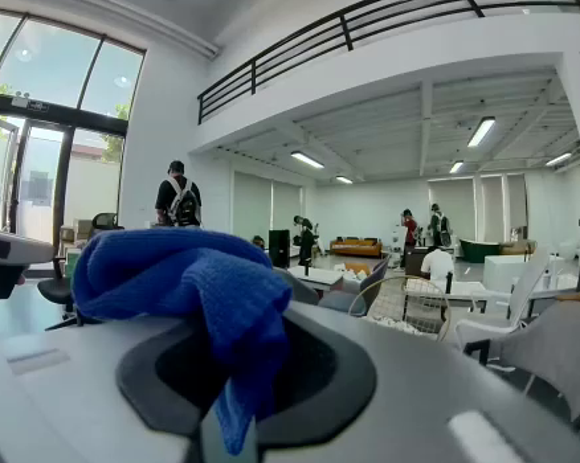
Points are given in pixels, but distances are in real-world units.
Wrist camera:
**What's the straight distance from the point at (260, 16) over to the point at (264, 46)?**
83.9 centimetres

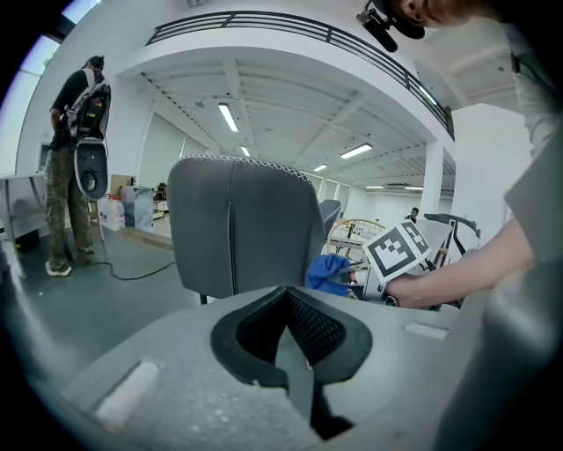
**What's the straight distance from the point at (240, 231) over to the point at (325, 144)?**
418.3 centimetres

